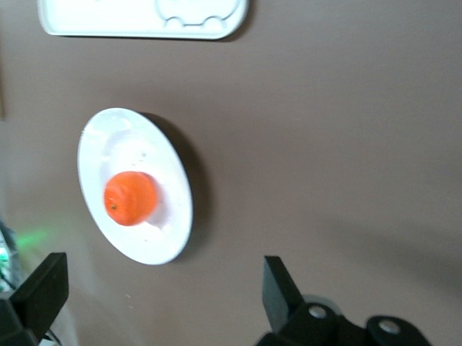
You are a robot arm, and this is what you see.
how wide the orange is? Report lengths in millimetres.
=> roughly 74 mm
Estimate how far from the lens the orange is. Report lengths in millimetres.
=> Looks like 430 mm.
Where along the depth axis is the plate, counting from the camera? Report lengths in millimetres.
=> The depth is 447 mm.
